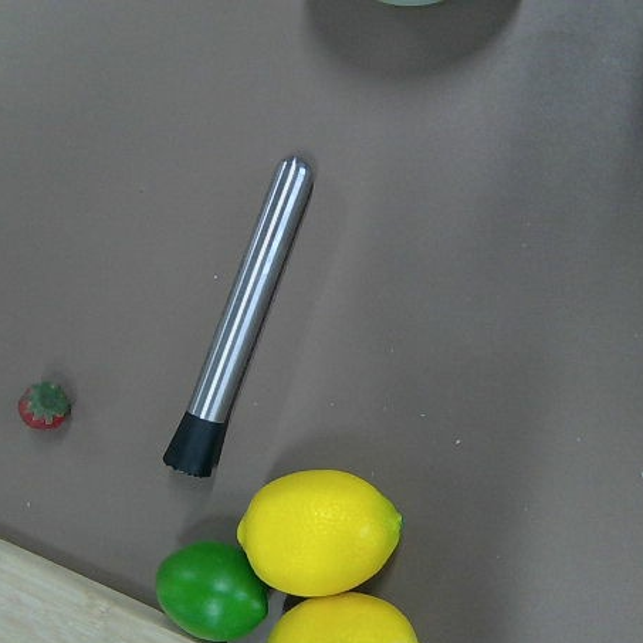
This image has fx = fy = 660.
Comparing the lemon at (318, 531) and the strawberry at (44, 405), the physically smaller object is the strawberry.
Moving the lemon over to the strawberry at (44, 405) requires a horizontal shift in the frame to the left.
Sliding the strawberry at (44, 405) over to the lemon would move it in the image in this vertical direction: down.
